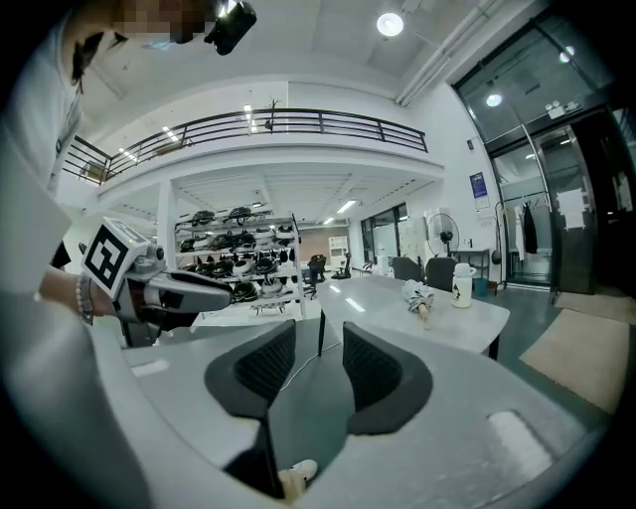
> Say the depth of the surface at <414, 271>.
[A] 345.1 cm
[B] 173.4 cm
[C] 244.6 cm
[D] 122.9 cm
[B]
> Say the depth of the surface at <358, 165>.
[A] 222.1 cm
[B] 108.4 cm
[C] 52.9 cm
[A]
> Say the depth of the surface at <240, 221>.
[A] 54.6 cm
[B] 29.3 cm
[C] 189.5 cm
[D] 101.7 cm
[C]
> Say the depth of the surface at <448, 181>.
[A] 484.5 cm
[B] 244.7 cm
[B]
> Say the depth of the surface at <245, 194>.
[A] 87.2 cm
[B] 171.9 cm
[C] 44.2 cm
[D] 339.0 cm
[D]
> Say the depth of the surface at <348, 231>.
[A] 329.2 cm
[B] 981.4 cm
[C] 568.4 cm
[C]
